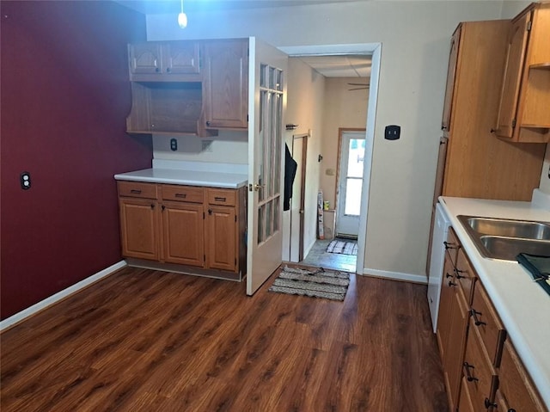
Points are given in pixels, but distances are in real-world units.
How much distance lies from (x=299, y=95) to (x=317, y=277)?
249 cm

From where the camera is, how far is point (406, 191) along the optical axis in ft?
11.3

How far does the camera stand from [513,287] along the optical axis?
133 centimetres

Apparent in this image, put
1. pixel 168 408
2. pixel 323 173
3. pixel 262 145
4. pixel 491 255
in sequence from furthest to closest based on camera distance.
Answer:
pixel 323 173
pixel 262 145
pixel 168 408
pixel 491 255

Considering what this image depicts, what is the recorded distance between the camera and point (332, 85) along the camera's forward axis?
700 cm

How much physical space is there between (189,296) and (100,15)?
2.40m

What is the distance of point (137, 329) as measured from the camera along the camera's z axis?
8.83ft

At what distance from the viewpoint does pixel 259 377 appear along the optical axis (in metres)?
2.24

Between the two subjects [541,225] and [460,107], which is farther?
[460,107]

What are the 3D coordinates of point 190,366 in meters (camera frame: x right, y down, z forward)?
(-0.50, 0.95, 2.31)

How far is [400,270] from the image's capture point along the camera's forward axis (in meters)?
3.61

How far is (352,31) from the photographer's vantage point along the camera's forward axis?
3330mm

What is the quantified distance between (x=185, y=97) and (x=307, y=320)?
2.37 metres

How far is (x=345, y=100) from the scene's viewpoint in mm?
7012

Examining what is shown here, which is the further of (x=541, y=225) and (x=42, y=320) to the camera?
(x=42, y=320)

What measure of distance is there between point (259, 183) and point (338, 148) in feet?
14.3

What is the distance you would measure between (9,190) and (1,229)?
0.84ft

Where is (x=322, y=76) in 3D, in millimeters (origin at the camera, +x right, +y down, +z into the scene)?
(804, -2187, 6605)

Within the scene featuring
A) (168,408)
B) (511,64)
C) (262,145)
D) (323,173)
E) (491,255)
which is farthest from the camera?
(323,173)

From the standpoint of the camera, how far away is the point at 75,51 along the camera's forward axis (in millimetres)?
2982

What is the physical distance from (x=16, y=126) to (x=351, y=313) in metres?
2.68

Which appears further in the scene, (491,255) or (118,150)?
(118,150)

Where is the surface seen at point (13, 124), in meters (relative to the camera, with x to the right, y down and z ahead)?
(-1.71, -0.53, 2.56)
